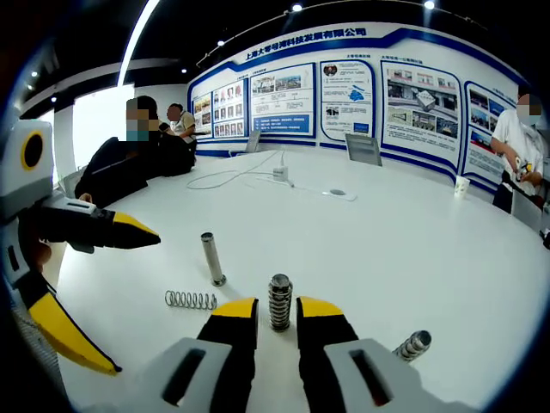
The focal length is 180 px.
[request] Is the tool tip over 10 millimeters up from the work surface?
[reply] yes
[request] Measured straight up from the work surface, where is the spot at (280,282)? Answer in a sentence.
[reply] It's 58 millimeters up.
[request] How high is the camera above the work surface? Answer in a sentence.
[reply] The camera is at 143 millimeters.
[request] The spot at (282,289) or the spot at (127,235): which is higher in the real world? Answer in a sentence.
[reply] It's the spot at (127,235).
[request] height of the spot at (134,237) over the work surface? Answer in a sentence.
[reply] Its height is 73 millimeters.
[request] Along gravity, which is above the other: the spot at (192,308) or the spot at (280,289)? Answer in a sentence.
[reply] The spot at (280,289) is higher.
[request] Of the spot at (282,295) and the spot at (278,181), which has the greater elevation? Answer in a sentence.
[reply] It's the spot at (282,295).
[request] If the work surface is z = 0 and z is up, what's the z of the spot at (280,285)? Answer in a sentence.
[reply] It's 57 millimeters up.
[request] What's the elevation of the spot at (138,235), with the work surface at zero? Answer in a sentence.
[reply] It's 74 millimeters up.
